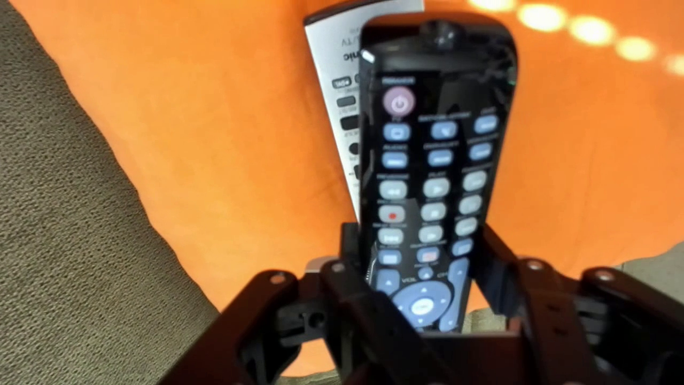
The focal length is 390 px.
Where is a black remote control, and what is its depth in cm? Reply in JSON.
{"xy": [438, 64], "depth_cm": 11.2}
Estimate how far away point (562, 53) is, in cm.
19.1
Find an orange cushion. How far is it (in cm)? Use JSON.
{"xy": [188, 72], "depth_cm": 18.3}
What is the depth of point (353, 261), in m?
0.135
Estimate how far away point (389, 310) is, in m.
0.095
